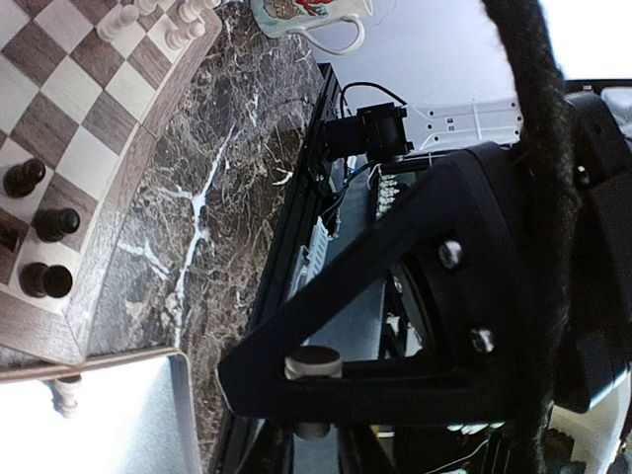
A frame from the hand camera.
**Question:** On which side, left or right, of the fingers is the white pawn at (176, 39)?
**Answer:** Left

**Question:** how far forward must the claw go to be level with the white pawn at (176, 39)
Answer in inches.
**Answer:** About 6.9 inches

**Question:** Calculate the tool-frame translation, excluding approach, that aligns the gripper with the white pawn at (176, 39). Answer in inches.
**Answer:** 3.8 inches to the left, then 5.3 inches up

